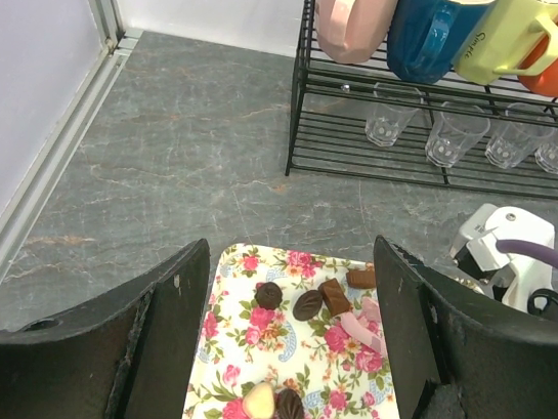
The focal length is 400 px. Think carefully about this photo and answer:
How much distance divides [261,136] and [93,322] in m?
0.487

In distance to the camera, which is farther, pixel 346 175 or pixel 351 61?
pixel 346 175

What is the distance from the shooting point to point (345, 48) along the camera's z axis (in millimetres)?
390

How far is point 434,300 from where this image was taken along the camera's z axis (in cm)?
8.8

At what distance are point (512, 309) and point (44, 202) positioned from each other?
0.498m

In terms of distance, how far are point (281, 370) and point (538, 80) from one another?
1.331 ft

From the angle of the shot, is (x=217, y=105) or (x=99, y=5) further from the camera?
(x=99, y=5)

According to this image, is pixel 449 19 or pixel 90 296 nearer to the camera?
pixel 449 19

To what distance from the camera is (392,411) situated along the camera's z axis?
376 millimetres

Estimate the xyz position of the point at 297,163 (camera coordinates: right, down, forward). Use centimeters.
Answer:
(2.5, -6.1, 52.7)

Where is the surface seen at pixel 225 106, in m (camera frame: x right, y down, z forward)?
(-0.076, -0.148, 0.572)

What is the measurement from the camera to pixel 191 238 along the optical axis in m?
0.457

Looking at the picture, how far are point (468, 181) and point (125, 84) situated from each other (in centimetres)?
50.2

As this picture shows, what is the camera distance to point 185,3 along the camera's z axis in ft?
2.031

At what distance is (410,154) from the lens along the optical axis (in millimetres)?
553

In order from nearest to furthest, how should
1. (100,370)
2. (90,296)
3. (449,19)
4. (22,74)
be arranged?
(100,370) → (449,19) → (90,296) → (22,74)

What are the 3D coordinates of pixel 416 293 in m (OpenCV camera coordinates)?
(0.034, 0.021, 0.098)

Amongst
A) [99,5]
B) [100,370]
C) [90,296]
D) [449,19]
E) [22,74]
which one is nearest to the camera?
[100,370]

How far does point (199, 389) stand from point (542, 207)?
0.491 metres

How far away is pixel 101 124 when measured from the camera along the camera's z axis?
0.533m

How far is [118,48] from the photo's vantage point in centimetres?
64.3

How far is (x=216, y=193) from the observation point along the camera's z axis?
49.3 cm

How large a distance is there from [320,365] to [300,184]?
0.219 metres
